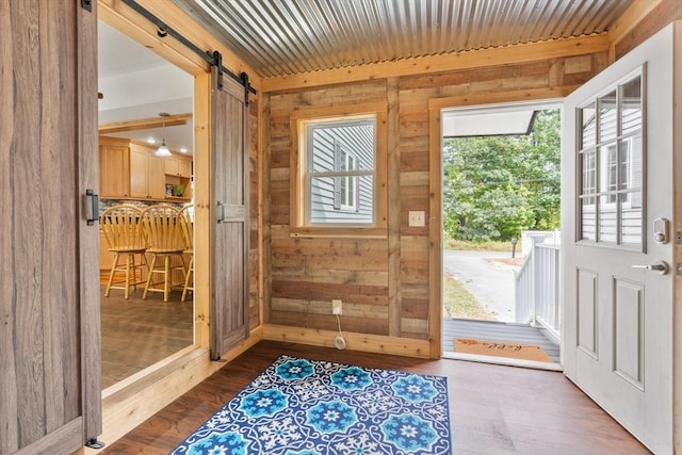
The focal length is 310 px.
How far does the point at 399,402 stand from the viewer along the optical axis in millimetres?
1977

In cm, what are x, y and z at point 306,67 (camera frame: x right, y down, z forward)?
(-32, -146, 283)

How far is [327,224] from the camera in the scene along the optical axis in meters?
2.96

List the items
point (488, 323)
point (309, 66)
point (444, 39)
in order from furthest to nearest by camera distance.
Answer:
point (488, 323), point (309, 66), point (444, 39)

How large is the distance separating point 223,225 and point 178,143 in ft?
15.3

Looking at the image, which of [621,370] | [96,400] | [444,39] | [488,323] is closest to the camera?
[96,400]

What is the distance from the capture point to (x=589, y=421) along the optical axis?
1819 mm

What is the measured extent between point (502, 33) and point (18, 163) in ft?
9.54

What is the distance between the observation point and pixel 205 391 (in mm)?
2119

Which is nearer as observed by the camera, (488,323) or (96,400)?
(96,400)

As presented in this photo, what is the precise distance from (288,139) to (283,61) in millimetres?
666

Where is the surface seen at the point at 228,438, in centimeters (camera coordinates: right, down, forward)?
(-60, 112, 165)

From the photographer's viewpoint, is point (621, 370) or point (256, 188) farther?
point (256, 188)

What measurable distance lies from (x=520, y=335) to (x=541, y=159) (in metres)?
7.35

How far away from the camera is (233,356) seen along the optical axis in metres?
2.63

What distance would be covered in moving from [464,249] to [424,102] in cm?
692

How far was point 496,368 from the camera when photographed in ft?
8.16

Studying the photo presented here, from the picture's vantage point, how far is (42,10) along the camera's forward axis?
49.8 inches

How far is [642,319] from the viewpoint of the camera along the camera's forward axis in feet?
5.40

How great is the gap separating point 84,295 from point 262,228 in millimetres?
1722

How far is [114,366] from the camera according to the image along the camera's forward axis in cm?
217

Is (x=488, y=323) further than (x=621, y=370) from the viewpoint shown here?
Yes

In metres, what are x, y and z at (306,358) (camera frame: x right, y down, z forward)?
(-0.29, 1.11, 2.62)
